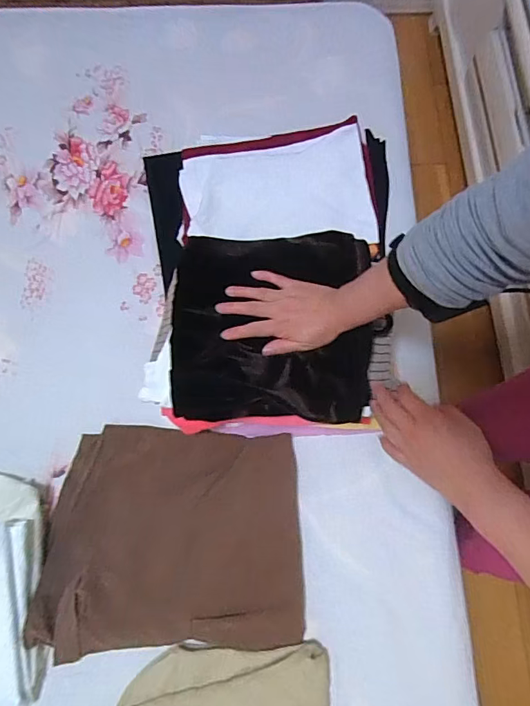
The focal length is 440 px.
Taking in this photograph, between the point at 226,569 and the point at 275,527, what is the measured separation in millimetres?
88

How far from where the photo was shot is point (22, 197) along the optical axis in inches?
30.53

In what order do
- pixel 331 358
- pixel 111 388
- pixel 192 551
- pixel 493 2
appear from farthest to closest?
pixel 493 2 → pixel 111 388 → pixel 192 551 → pixel 331 358

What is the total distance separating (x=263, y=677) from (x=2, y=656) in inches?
13.37

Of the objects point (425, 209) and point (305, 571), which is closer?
point (305, 571)

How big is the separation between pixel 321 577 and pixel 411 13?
65.87 inches

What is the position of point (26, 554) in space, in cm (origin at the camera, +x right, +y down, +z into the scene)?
(-32.6, 27.2, 63.3)

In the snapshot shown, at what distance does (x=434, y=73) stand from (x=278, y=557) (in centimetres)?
155.1

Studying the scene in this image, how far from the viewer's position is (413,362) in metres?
0.71

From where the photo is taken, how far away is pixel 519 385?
0.65 meters

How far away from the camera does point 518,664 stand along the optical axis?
3.708ft

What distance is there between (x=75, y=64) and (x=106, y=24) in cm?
10.9

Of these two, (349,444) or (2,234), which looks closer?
(349,444)

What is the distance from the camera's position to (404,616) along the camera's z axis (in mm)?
651

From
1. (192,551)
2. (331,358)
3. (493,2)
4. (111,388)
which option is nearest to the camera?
(331,358)

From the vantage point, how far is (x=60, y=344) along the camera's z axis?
737 mm

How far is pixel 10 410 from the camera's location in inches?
28.40

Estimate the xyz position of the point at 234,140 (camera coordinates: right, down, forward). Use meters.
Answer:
(-0.056, -0.392, 0.782)

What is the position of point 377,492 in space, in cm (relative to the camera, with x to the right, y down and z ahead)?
(16.9, 20.5, 67.7)

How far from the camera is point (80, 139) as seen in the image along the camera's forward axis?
79.7cm

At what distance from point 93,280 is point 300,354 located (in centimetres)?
40.6

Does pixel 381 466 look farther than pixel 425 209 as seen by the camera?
No

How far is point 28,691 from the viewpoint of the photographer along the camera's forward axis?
0.61m
